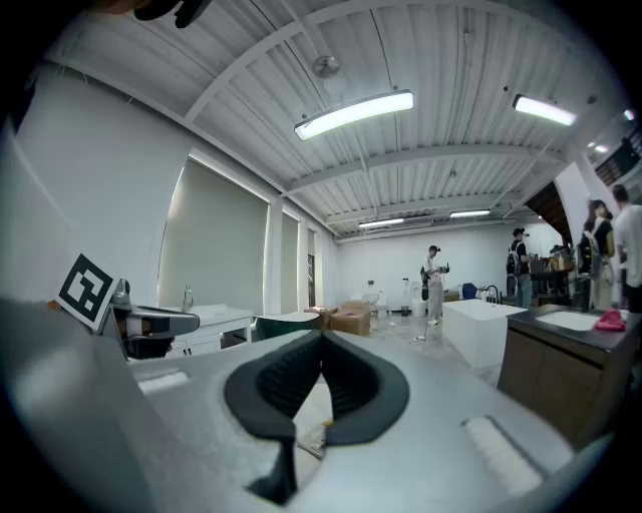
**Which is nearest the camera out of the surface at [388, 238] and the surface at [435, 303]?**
the surface at [435, 303]

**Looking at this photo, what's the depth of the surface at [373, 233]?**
around 4.43 m

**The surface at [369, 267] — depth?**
around 4.63 m

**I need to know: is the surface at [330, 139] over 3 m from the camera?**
no

